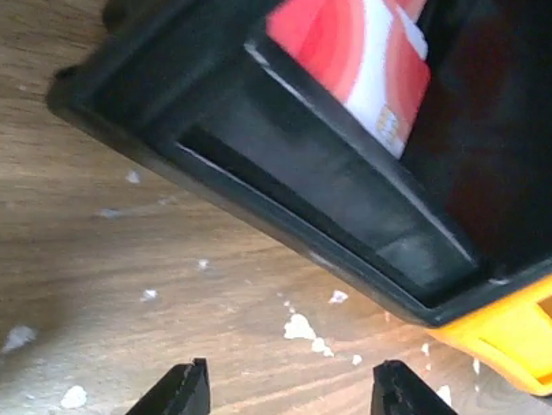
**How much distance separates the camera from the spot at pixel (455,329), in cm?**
15.2

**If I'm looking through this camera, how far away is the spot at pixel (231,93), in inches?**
2.9

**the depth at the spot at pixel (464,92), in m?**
0.164

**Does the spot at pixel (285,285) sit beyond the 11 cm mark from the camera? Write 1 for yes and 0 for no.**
1

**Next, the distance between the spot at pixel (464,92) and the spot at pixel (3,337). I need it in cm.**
14.0

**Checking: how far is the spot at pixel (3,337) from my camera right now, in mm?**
96

